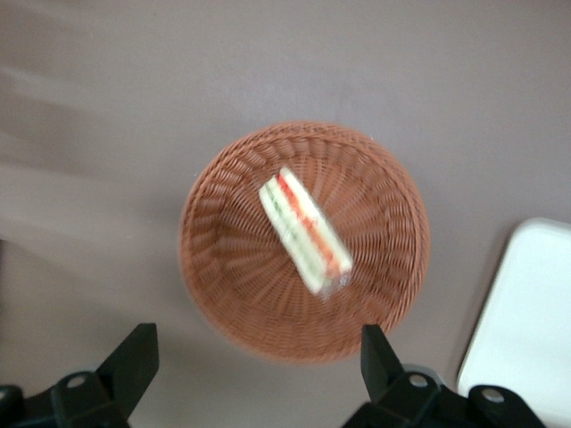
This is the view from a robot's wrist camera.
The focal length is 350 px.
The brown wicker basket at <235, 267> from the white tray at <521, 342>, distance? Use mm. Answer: ~408 mm
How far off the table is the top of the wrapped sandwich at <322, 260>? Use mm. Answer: ~132 mm
